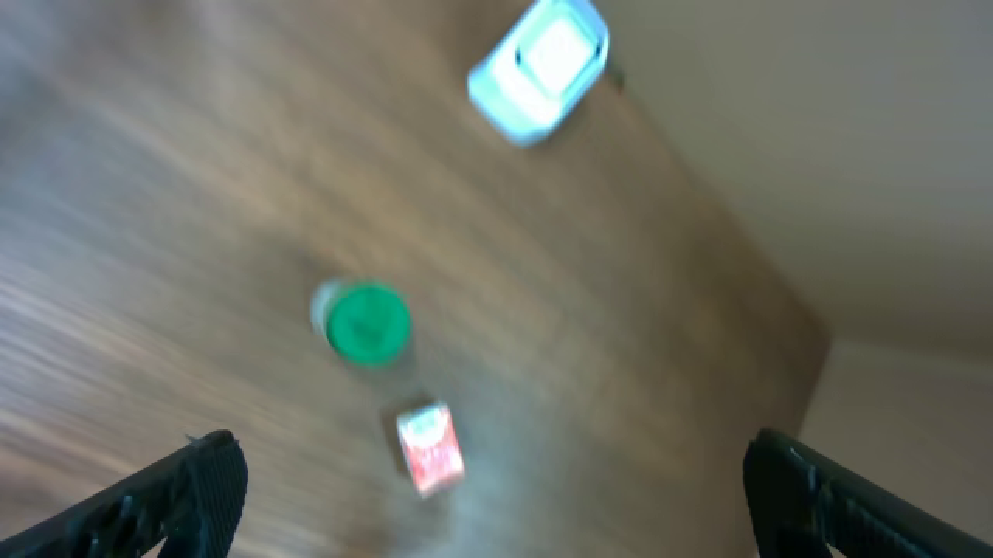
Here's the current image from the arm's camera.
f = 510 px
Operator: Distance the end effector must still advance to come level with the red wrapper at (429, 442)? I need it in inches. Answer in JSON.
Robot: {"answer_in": 12.0}
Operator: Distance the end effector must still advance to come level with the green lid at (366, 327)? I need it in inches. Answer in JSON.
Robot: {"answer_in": 10.9}
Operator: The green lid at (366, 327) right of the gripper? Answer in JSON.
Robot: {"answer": false}
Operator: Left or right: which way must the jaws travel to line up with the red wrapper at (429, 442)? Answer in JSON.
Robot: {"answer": "left"}
